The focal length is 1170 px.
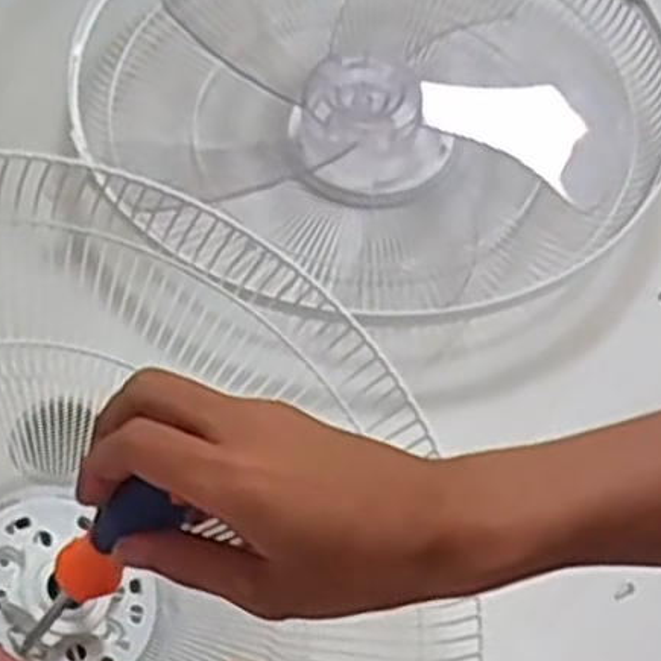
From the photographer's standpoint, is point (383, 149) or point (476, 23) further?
point (476, 23)

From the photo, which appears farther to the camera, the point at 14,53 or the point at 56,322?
the point at 14,53

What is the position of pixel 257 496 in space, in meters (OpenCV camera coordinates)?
(-0.025, 0.058, 0.402)

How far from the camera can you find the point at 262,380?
2.683ft

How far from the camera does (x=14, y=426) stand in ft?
1.975

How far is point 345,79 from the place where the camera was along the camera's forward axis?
91.1 centimetres

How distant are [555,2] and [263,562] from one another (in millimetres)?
718

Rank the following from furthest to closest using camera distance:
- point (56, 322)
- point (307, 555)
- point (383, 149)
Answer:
point (383, 149) → point (56, 322) → point (307, 555)

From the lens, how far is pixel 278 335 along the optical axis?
2.542 ft

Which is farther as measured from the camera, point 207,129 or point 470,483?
point 207,129

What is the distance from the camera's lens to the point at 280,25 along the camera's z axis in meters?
0.999

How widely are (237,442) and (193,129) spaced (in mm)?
537

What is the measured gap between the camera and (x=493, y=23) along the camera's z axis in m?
1.001

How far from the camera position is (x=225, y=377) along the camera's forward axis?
2.743 ft

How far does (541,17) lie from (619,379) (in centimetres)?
33.0

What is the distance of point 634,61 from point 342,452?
1.999 feet

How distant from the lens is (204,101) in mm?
919

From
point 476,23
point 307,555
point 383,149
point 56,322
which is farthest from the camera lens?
point 476,23

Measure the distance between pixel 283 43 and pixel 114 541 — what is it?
0.623 metres

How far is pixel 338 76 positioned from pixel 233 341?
0.224m

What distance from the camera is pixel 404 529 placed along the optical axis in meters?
0.410

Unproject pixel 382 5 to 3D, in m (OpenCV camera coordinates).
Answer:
(0.043, -0.268, 1.015)

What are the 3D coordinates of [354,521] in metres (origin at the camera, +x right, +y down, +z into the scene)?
(0.009, 0.068, 0.407)
